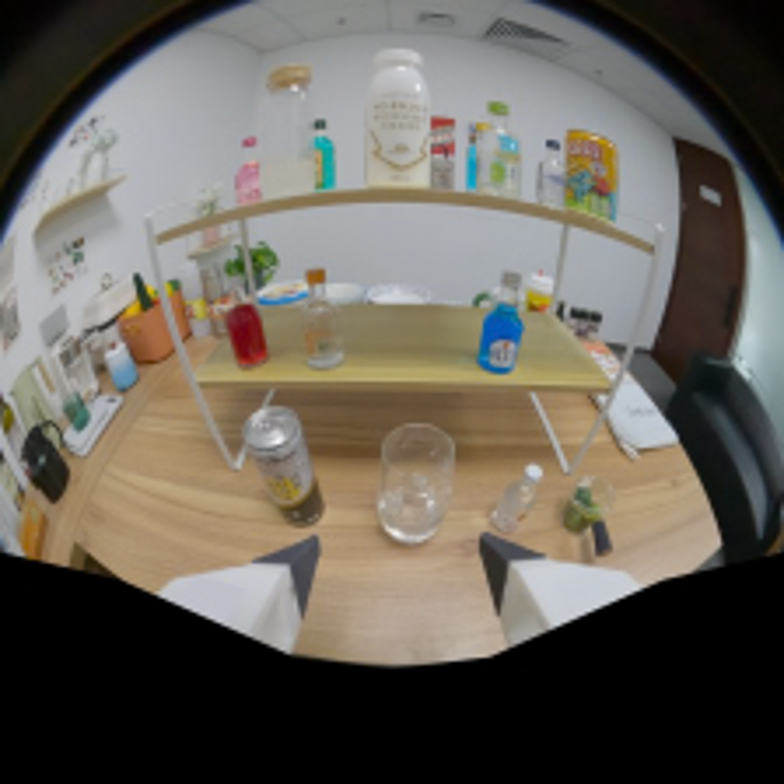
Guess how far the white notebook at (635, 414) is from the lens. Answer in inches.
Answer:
17.6 in
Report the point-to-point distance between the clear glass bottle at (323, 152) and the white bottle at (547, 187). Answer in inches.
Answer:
9.9 in
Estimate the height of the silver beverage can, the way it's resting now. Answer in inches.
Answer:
5.7 in
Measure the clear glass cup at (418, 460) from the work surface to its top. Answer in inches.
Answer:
5.3 in
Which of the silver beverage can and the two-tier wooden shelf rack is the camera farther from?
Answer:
the two-tier wooden shelf rack
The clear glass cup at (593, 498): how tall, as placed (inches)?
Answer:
2.1 in
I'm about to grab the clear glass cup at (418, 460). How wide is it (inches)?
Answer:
2.3 in
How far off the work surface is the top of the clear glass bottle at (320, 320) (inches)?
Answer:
9.8 in
